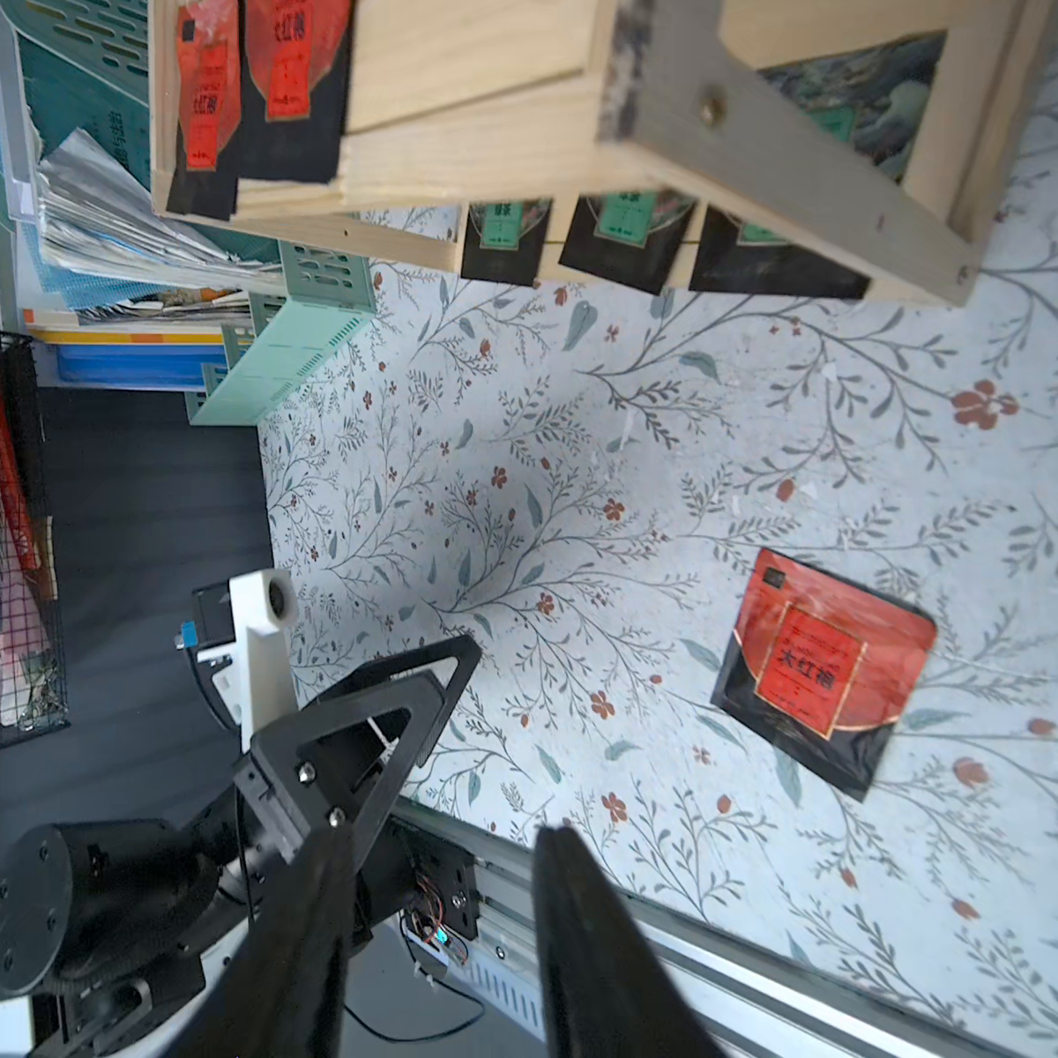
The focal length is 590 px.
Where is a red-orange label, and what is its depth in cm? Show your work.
Pixel: (811, 655)
Endpoints: (790, 714), (829, 624)
Size in pixels = √((829 - 790)² + (714 - 624)²) = 98 px
Actual size ≈ 4.7 cm
Depth = focal length · actual size / size in pixels = 590 · 4.7 / 98 = 28.3 cm
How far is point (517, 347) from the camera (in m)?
0.432
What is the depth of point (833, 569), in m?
0.283
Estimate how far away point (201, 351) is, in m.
0.682
